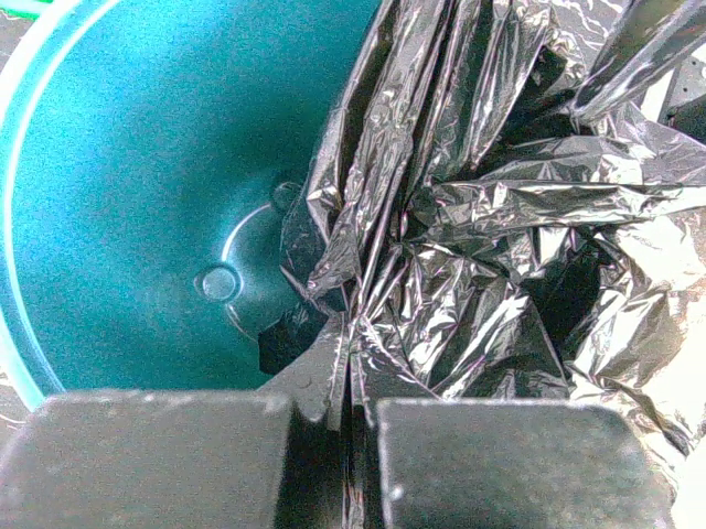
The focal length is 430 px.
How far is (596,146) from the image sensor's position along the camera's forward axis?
0.564 ft

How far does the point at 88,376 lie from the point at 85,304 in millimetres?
35

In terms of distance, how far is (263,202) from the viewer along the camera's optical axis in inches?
16.82

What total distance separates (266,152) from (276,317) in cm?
15.7

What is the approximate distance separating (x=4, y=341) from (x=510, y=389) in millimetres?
174

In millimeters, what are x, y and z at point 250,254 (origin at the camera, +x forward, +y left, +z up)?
(423, 102, 14)

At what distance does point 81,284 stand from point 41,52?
94 mm

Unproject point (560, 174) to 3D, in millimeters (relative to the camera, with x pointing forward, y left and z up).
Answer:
(165, -80, 36)

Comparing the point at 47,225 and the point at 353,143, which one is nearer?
the point at 353,143

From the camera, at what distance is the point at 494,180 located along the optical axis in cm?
16.3

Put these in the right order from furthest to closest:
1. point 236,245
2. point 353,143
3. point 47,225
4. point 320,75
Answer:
point 236,245
point 320,75
point 47,225
point 353,143

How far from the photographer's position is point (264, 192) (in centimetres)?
42.2

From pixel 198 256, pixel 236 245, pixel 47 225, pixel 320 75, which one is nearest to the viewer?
pixel 47 225

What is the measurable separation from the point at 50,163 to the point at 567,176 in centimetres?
20.3

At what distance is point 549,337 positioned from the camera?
180mm

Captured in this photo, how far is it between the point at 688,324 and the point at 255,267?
1.122ft

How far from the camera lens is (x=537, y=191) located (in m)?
0.161

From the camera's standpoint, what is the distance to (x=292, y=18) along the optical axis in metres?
0.219

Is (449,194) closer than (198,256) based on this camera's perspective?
Yes

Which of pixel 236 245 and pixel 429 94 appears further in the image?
pixel 236 245

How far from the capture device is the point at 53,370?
0.501ft

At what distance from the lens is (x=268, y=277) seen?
0.422 m

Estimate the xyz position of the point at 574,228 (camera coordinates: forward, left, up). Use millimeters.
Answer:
(171, -88, 16)
